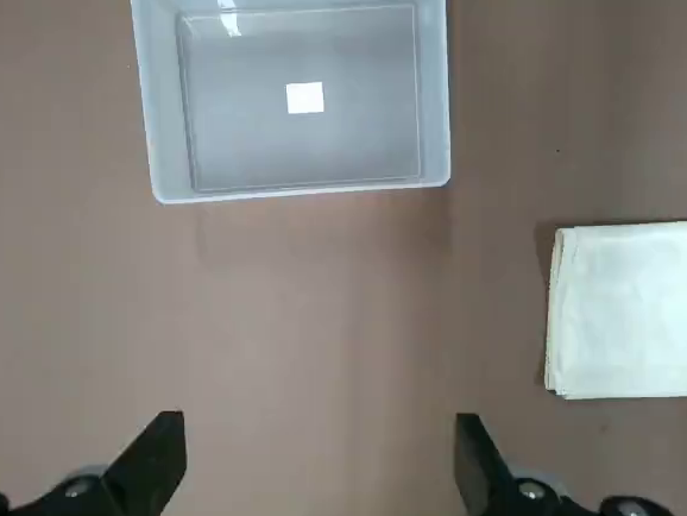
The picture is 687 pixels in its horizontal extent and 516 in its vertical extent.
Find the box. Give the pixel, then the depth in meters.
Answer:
(292, 99), 0.586 meters

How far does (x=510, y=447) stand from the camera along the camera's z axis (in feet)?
2.095

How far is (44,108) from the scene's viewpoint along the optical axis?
1.911 feet

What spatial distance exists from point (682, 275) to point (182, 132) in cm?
67.6

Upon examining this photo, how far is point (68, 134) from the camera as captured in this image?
0.586 m

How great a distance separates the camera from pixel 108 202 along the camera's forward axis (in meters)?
0.597

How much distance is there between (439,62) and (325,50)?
0.148 meters

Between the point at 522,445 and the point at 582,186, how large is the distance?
366 mm

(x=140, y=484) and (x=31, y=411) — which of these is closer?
(x=140, y=484)

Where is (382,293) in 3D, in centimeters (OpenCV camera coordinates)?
(5.1, 4.7, 61.3)

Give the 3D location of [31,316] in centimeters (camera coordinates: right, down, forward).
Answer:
(-41.6, 7.9, 61.2)

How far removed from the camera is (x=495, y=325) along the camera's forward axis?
0.619 m

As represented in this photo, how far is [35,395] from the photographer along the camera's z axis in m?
0.625

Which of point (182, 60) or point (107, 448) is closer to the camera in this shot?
point (182, 60)

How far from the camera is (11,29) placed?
57.1 centimetres

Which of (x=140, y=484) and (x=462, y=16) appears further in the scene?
(x=462, y=16)

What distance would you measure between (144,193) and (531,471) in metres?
0.655

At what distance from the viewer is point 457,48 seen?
57.8cm
